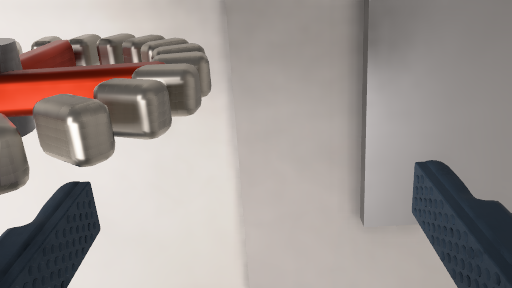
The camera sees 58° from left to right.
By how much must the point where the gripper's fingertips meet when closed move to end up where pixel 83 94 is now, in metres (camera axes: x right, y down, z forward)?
(-0.041, -0.030, -0.050)

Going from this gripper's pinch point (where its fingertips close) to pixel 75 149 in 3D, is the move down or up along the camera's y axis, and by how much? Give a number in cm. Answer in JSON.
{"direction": "up", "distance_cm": 1.7}

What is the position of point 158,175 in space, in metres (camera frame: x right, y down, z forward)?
(-0.058, 0.019, 0.275)

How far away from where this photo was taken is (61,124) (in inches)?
3.17

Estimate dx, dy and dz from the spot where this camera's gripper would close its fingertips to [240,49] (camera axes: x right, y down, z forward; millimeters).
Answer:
(-7, -68, 80)

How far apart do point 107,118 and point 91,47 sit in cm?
9.5

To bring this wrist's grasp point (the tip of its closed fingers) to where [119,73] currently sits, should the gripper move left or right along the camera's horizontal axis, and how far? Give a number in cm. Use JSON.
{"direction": "left", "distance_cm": 3.2}

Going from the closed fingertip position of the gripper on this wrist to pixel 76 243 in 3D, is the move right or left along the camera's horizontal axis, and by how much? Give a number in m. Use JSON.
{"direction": "left", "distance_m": 0.055}

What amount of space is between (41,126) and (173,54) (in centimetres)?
4.5

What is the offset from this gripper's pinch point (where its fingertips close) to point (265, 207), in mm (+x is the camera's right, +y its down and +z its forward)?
(7, 20, 115)

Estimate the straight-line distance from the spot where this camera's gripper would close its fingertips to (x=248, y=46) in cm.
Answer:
10.6

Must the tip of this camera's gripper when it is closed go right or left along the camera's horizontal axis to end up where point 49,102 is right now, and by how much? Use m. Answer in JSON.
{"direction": "left", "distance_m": 0.037}

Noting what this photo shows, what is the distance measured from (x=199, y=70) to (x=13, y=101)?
46 millimetres

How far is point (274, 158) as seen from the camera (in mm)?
266

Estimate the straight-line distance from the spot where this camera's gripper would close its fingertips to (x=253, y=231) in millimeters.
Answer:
126

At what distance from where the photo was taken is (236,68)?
0.25m

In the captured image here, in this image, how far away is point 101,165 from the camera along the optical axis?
10.75 inches

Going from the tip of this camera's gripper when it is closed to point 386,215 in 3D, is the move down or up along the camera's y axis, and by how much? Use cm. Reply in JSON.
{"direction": "down", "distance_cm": 2.3}

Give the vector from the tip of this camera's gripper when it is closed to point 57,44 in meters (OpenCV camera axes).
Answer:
(-0.067, -0.052, -0.004)

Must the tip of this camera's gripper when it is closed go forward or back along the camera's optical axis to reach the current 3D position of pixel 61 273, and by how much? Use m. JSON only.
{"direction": "back", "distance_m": 0.030}
